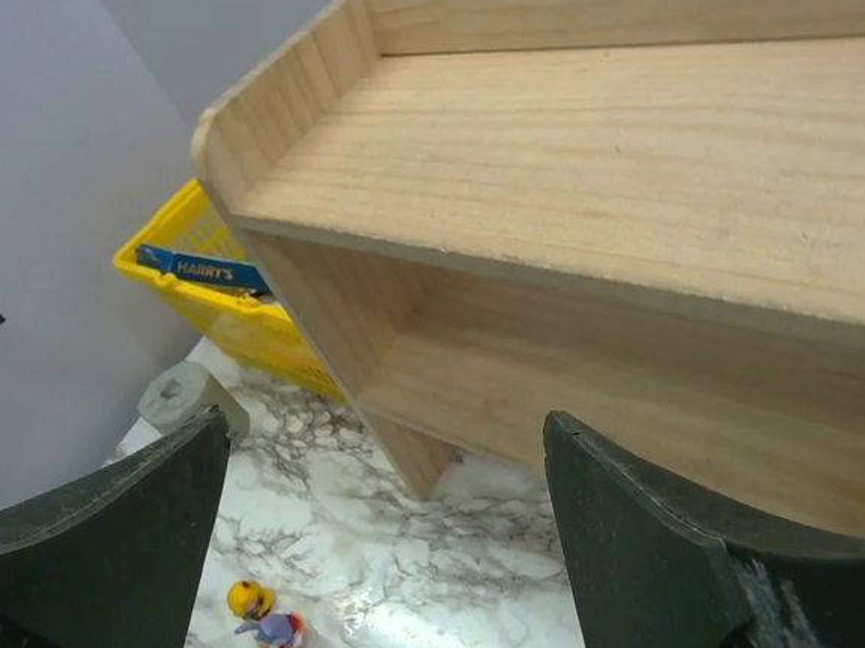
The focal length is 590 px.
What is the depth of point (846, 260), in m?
0.21
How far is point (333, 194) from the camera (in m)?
0.35
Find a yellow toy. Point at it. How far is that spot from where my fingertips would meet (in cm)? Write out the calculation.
Where the fingertips would meet: pixel (383, 422), depth ≈ 14.9 cm
Yellow toy: pixel (250, 600), depth ≈ 62.4 cm
Forward = object depth − fingertip depth = 62.4 − 14.9 = 47.5 cm
Right of the fingertips ≈ -16.1 cm
Down from the fingertips ≈ 25.3 cm
Total distance = √(forward² + right² + down²) = √(47.5² + (-16.1)² + 25.3²) = 56.2 cm
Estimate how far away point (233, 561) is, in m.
0.72
